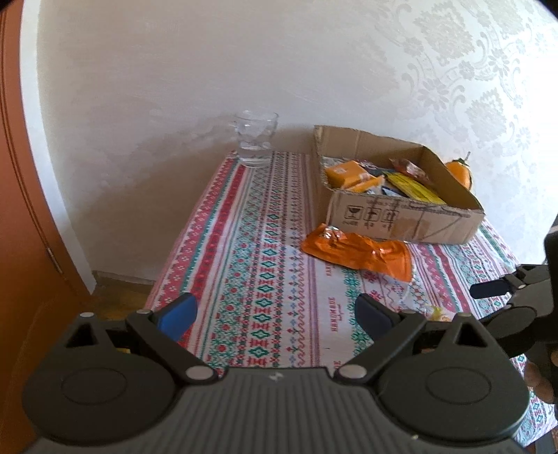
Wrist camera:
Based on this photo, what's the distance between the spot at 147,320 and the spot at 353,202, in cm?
I get 25.4 cm.
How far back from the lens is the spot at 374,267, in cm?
26.8 cm.
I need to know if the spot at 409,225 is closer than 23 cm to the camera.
no
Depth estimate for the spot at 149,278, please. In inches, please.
That's 31.3 in.
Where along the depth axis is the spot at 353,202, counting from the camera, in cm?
That's 28.8 cm.
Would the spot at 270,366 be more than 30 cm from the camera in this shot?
no
